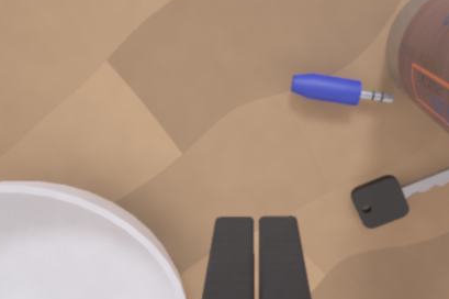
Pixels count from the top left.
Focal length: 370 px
[INFO] the key seen at column 394, row 195 from gripper fingertips: 9.9 cm
[INFO] tool tip to the bowl seen at column 43, row 285: 15.0 cm
[INFO] L/R of the plug seen at column 335, row 89 w.r.t. gripper: Right
[INFO] the plug seen at column 335, row 89 offset from the fingertips along pointing direction: 6.6 cm
